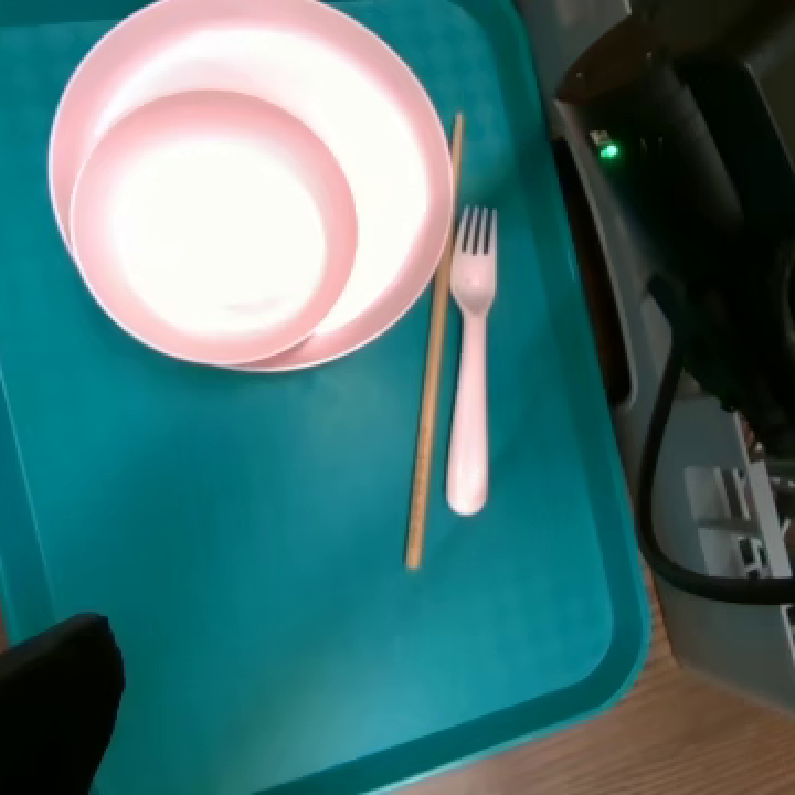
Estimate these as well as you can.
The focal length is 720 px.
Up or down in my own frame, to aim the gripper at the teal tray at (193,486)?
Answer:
Down.
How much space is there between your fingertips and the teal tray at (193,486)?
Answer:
0.283 m.
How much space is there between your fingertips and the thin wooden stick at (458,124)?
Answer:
0.342 m.
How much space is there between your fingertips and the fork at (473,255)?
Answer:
0.304 m.
